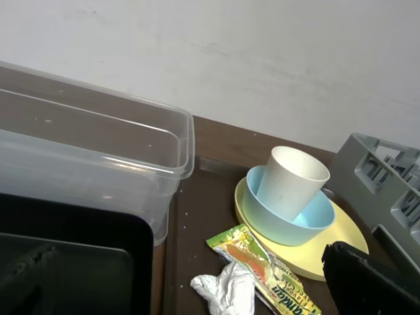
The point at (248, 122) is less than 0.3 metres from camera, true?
nope
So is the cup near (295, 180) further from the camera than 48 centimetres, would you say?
nope
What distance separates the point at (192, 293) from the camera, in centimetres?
Roughly 26.3 centimetres from the viewpoint.
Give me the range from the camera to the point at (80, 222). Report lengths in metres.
The depth is 0.252 metres.
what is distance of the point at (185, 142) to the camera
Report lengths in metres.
Close to 0.300 metres.
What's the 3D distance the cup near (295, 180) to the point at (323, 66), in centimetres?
I'd say 35.9 centimetres.
